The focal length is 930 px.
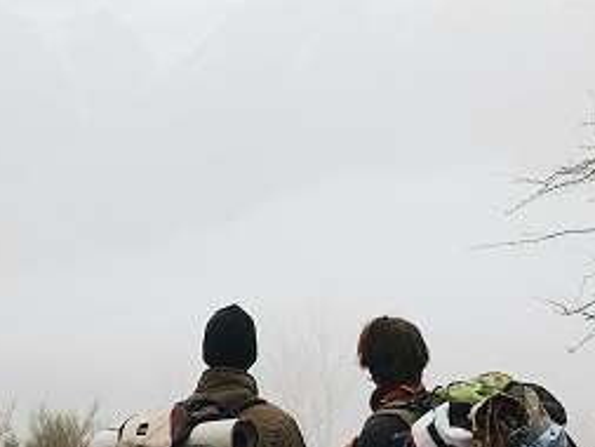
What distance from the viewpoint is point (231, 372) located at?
13.5 feet

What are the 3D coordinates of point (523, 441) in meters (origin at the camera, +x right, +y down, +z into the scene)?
(0.78, 0.78, 3.54)

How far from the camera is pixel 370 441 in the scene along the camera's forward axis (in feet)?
11.8

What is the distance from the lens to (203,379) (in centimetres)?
402

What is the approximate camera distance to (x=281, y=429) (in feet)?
12.9

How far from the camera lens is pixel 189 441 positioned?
3.69 m

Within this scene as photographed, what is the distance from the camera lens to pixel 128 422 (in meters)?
3.98

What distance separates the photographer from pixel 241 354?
4145 mm

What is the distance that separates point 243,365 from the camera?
4.20m

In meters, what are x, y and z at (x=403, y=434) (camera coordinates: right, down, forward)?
(0.38, 0.79, 3.61)

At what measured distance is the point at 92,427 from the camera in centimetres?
1643

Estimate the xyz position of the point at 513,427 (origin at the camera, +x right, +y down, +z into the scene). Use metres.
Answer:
(0.74, 0.73, 3.53)
